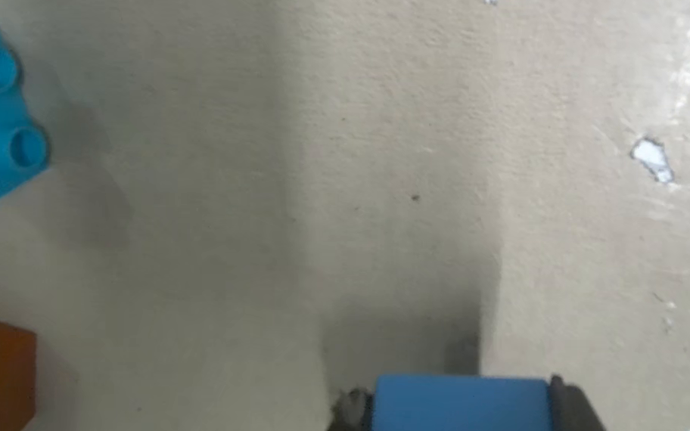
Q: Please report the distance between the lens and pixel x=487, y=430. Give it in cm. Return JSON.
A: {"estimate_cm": 8.5}
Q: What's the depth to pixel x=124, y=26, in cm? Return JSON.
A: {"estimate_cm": 10.4}
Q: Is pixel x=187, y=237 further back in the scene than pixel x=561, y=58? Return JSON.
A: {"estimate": true}
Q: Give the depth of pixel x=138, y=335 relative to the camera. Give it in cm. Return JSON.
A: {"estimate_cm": 14.1}
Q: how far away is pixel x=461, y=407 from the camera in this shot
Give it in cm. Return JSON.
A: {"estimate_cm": 8.8}
